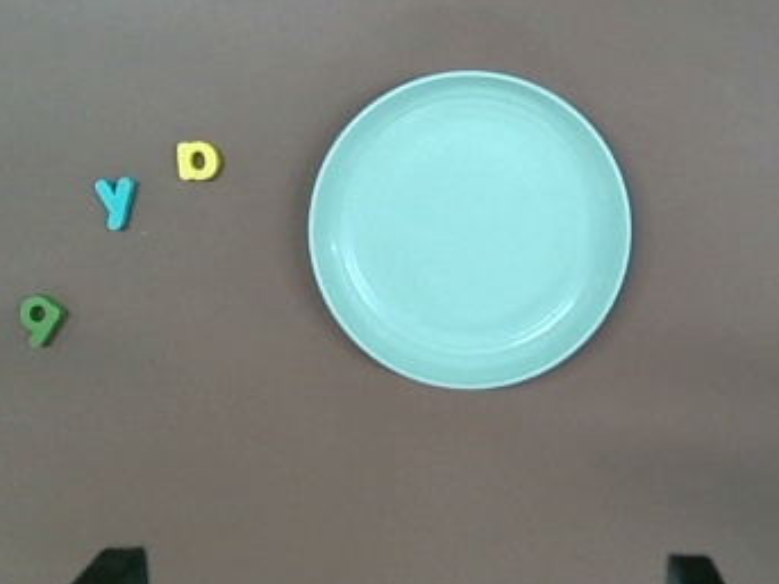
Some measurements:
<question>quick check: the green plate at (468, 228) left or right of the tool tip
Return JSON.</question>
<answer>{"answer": "right"}</answer>
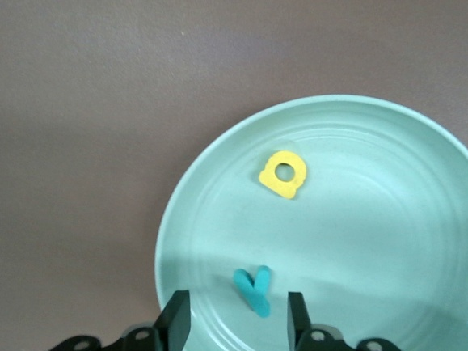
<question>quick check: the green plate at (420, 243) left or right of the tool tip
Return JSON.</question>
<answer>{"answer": "right"}</answer>
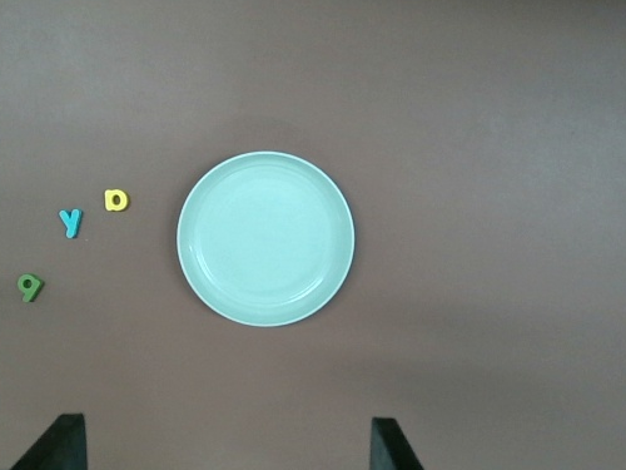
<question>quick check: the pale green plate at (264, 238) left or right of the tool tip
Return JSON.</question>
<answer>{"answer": "right"}</answer>
